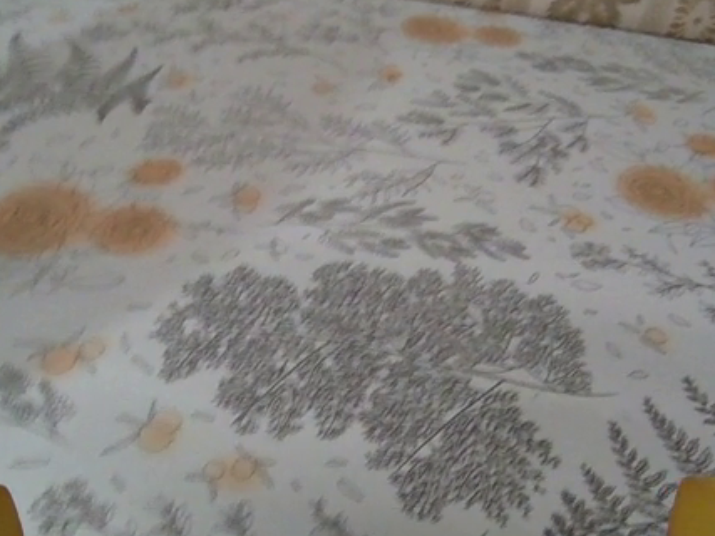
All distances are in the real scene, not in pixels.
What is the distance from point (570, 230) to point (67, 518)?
22.4cm

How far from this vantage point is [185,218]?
27.7 centimetres

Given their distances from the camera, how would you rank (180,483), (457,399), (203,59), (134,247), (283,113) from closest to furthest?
(180,483)
(457,399)
(134,247)
(283,113)
(203,59)

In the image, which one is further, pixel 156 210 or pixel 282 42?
pixel 282 42

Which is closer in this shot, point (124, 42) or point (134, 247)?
point (134, 247)

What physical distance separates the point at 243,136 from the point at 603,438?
211mm

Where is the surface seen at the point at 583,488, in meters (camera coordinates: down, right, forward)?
(0.068, 0.070, 0.204)

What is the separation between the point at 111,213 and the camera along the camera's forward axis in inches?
10.85

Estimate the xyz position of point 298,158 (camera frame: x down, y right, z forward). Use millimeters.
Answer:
(-52, -28, 312)

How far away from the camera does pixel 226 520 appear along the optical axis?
188 millimetres

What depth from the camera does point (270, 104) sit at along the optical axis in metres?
0.343

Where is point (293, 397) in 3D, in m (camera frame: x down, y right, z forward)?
(0.043, -0.021, 0.219)

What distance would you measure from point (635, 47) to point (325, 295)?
29.3 cm

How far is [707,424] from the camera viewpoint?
0.733 ft

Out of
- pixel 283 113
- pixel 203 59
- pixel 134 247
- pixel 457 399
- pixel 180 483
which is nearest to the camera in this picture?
pixel 180 483

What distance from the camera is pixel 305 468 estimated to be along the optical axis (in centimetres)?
20.2

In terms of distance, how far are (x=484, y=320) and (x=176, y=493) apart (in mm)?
125

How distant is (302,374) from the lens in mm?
226

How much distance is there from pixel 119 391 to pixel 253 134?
15.4 centimetres

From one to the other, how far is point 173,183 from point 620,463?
0.695 feet

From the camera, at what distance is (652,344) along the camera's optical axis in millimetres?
247

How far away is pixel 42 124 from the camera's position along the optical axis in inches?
12.48

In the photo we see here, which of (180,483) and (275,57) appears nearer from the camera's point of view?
(180,483)
